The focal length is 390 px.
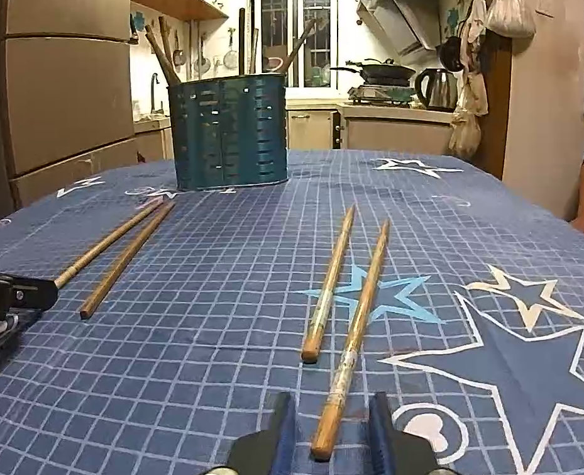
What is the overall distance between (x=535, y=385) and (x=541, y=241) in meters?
0.200

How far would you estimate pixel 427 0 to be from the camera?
6.072 feet

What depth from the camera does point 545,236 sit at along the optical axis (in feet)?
0.964

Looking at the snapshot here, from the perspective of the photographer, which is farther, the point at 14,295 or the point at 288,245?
the point at 288,245

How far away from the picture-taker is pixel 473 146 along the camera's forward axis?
132.7 centimetres

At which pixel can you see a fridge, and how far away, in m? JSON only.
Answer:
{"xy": [61, 65], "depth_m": 0.833}

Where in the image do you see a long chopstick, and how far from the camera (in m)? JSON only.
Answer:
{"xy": [354, 335], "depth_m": 0.165}

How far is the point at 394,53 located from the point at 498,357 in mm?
3233

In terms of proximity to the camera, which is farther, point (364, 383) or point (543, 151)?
point (543, 151)

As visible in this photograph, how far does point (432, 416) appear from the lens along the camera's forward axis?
11.9 cm

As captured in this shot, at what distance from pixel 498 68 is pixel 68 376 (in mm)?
1510

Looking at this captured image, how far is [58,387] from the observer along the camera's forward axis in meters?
0.143

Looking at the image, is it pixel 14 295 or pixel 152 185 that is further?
pixel 152 185

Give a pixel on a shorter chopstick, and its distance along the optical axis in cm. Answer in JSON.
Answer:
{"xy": [329, 285], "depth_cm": 21.2}

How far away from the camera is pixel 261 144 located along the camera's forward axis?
18.35 inches

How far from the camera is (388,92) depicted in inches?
79.05

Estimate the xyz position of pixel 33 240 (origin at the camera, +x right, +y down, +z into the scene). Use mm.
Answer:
(-292, -11, 367)

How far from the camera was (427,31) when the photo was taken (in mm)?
1900

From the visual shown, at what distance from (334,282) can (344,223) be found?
110mm

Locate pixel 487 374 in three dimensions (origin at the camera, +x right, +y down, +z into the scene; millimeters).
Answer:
(80, 54, 137)
